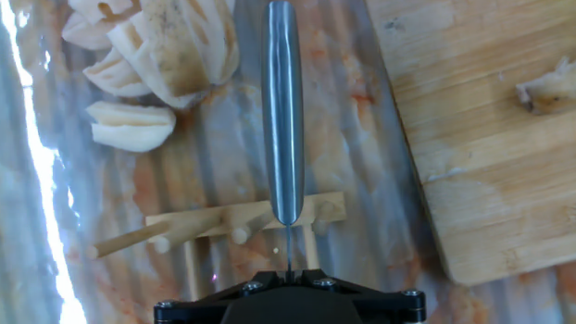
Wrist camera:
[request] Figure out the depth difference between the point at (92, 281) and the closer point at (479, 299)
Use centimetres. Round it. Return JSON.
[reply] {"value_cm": 5}
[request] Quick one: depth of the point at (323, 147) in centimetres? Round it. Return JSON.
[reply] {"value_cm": 33}
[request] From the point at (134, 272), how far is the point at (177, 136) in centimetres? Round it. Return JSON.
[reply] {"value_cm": 12}
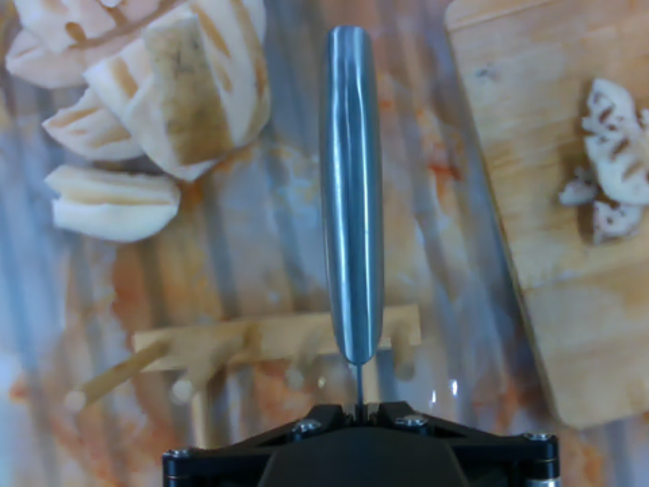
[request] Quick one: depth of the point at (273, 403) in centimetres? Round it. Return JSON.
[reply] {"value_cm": 35}
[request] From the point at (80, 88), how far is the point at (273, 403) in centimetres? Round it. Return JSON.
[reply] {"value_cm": 21}
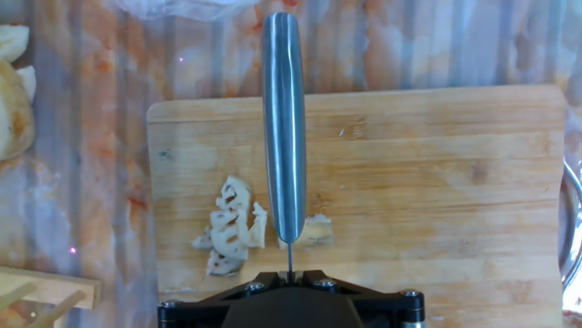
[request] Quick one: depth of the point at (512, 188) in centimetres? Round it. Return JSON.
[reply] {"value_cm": 34}
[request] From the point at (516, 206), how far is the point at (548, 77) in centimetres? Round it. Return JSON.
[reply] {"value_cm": 11}
